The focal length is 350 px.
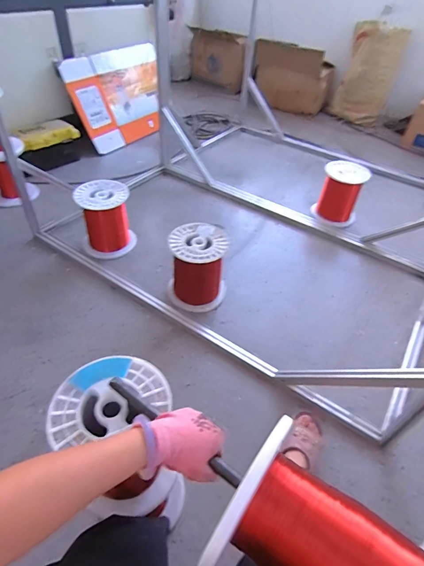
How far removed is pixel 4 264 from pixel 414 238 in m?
1.729

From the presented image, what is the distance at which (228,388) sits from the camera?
101.8 cm

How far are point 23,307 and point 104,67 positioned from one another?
1475 mm

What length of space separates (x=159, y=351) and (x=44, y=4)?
1.751 metres

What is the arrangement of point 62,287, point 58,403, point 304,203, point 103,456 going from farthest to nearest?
point 304,203, point 62,287, point 58,403, point 103,456

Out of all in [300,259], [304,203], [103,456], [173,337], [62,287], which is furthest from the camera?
[304,203]

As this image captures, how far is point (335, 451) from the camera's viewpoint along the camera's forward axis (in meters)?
0.883

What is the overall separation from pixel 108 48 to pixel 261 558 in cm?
232.8

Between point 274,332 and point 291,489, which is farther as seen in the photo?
point 274,332

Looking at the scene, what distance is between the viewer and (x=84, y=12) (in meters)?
1.757

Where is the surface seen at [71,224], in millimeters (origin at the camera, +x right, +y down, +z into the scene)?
(-604, -249, 1485)

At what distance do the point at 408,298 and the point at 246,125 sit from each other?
152.4 centimetres

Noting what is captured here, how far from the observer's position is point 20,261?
4.390 feet

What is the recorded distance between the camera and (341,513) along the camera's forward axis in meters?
0.373

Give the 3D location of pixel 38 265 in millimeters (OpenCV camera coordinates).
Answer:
(-666, -69, 1330)

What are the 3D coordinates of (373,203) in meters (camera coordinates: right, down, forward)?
(0.820, -0.405, 1.759)

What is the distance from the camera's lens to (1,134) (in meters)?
1.178

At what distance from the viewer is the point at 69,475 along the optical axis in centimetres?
32.9

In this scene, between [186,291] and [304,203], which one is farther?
[304,203]

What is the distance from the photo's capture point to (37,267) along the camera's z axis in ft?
4.337

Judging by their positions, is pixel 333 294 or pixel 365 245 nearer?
pixel 333 294

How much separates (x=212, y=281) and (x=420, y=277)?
868mm

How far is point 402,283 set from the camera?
1380mm
